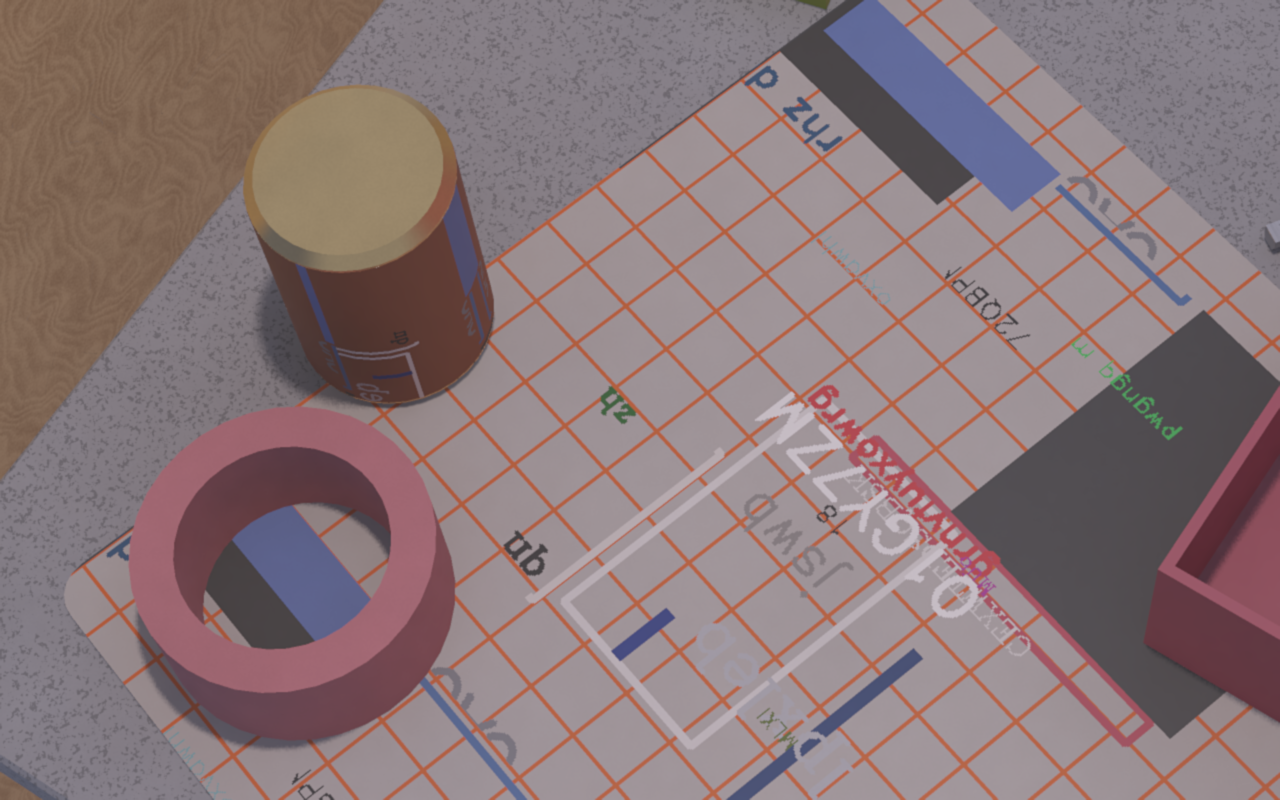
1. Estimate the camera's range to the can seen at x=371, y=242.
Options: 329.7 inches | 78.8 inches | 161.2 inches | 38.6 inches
38.6 inches
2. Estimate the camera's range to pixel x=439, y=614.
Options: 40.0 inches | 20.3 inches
40.0 inches
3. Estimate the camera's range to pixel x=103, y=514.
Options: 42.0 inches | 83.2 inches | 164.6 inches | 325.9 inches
42.0 inches
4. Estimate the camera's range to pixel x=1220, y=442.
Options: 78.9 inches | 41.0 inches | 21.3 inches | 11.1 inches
41.0 inches
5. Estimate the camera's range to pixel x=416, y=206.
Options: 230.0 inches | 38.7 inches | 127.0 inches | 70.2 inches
38.7 inches
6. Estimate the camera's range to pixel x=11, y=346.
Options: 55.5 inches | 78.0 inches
55.5 inches
